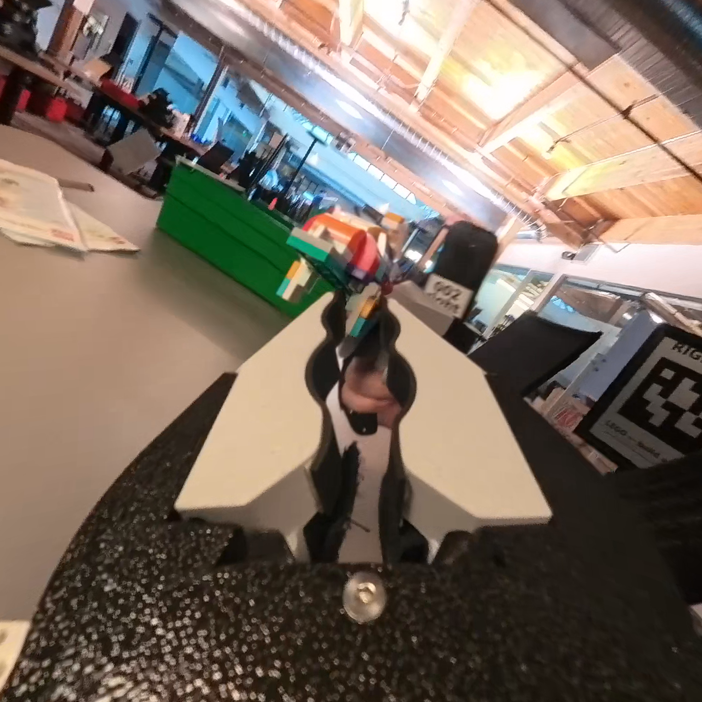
the point at [174, 208] depth from viewpoint - 51.7cm
distance the point at [567, 530] to the point at [257, 320] - 41.3cm
which nearer the point at [257, 320] or the point at [563, 417] - the point at [257, 320]
depth to the point at [112, 223] - 44.2cm
range the point at [112, 223] to the point at [622, 339] - 453.2cm
the point at [622, 339] camera range - 375.8cm
closer one (the point at [567, 530], the point at [361, 271]) - the point at [567, 530]
